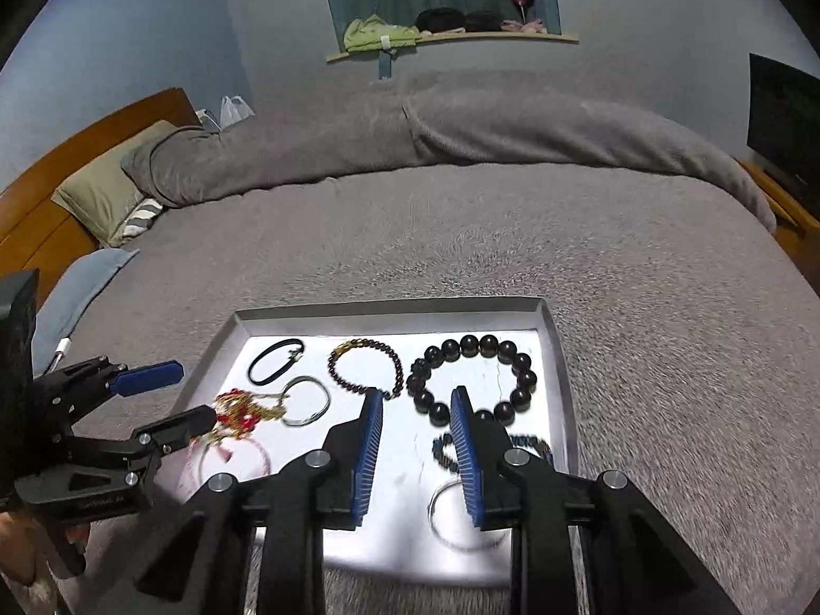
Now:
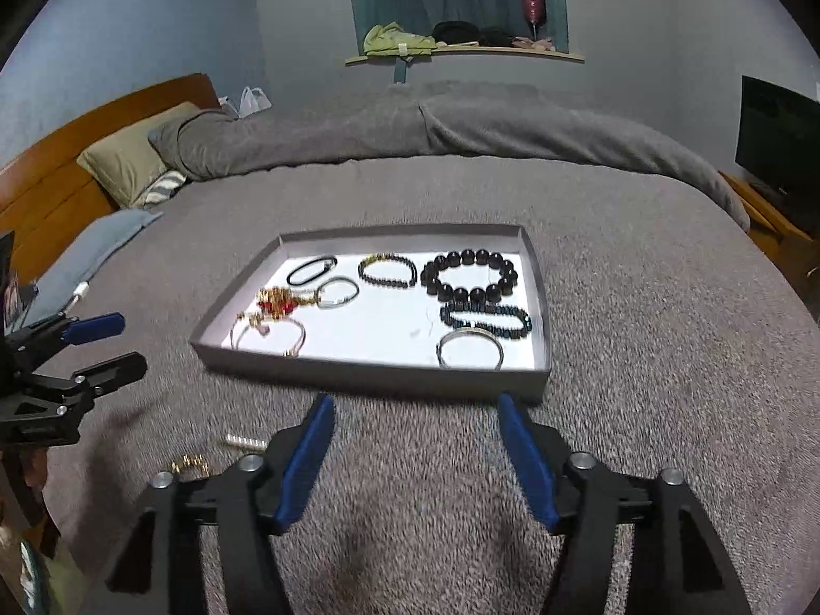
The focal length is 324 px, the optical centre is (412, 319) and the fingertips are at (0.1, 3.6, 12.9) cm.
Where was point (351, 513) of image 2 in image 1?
out of view
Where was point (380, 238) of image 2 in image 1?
[356, 317]
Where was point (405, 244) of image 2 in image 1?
[386, 324]
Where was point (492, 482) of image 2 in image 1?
out of view
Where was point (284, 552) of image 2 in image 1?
out of view
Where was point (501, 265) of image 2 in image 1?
[514, 360]
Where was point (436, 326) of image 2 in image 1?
[428, 470]
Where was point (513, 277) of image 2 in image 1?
[531, 383]
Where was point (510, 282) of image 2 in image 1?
[526, 392]
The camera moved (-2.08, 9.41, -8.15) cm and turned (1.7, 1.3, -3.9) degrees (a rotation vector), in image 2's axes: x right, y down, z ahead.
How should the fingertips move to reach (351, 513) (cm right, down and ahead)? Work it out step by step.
In image 1: out of view, so can't triangulate
Depth ≈ 15.8 cm
Right of the camera ≈ -3.5 cm
Down from the camera ≈ 11.1 cm
Offset = (right, down, depth) - fingertips = (-3.5, 11.1, 15.8) - (0.1, 3.6, 12.9) = (-3.6, 7.5, 2.9) cm
If I closed now, would that point be between the fingertips? no
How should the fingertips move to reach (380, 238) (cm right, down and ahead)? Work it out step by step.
In image 1: (356, 317)
Lens distortion: small
Without the rotation = (356, 317) rotated by (-1.7, -1.3, 3.9) degrees = (348, 323)
Shift in y = 323 - 238 = 85 px
Pixels from centre = 323 - 319 = 4 px
Depth = (focal length * move down - pixels from centre * move ahead) / shift = (324 * 9.41 - 4 * (-8.15)) / 85 = (3048.84 - (-32.6)) / 85 = 3081.44 / 85 = 36.3 cm
Right of the camera ≈ -3.7 cm
Down from the camera ≈ -9.2 cm
Offset = (right, down, depth) - fingertips = (-3.7, -9.2, 36.3) - (0.1, 3.6, 12.9) = (-3.8, -12.8, 23.4) cm
If I closed now, would that point be between the fingertips? no
